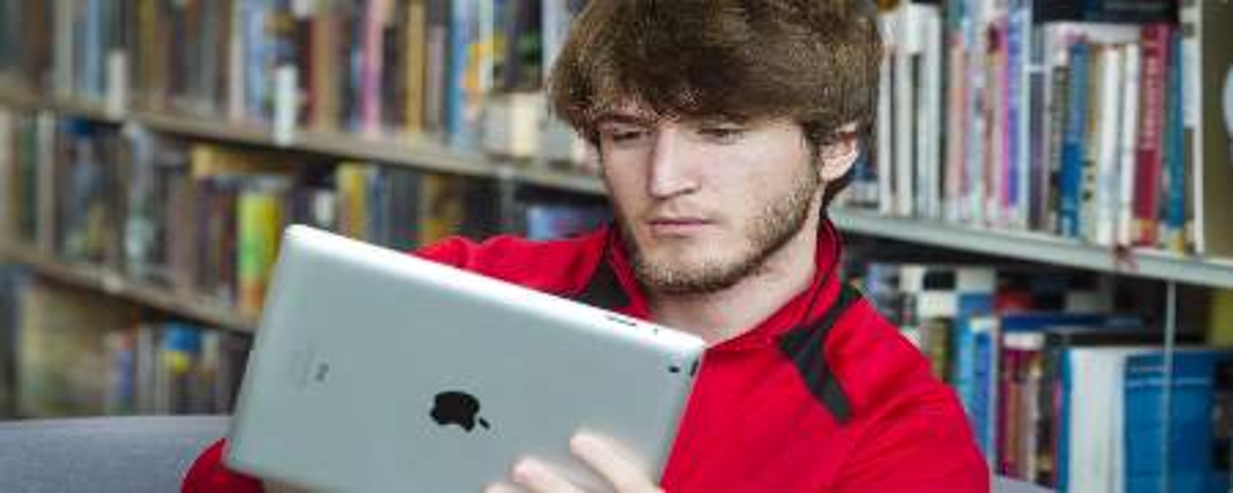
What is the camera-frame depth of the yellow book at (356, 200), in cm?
291.2
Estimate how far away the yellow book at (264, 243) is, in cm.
323.2
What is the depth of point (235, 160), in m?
3.385
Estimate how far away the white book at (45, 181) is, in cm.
391.6
